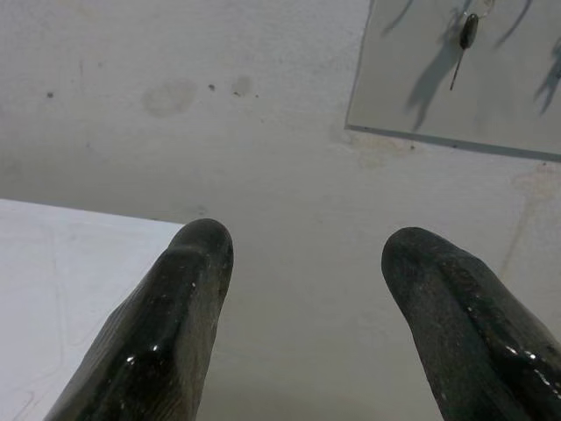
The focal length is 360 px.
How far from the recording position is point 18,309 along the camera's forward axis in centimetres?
30.8

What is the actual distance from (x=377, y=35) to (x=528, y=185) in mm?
285

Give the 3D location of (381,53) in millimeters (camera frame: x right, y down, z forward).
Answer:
(123, -188, 439)

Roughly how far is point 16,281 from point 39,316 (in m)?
0.07

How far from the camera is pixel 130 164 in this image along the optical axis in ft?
1.84

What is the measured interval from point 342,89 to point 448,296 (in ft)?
1.42

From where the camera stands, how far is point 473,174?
1.585ft

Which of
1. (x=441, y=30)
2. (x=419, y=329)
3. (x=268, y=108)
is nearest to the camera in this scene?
(x=419, y=329)

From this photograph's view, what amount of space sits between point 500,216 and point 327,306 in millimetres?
297

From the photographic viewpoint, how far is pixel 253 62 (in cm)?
47.0

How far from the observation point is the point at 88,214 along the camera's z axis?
1.531 feet

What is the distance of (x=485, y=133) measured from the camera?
458 millimetres

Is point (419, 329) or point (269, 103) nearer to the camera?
point (419, 329)

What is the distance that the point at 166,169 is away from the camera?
55.3cm

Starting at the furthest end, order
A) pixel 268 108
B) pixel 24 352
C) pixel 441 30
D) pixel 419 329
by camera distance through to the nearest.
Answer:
pixel 268 108 → pixel 441 30 → pixel 24 352 → pixel 419 329

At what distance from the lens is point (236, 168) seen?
21.01 inches

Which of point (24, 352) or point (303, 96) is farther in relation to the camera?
point (303, 96)

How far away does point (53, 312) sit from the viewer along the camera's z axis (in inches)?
12.03

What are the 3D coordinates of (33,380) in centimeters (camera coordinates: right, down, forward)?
(-17.1, 12.1, 24.7)

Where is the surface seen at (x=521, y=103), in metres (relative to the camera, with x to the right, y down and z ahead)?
(0.296, -0.125, 0.437)

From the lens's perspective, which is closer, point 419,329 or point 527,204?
point 419,329

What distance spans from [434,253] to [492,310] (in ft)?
0.07

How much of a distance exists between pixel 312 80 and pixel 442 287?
0.43 meters
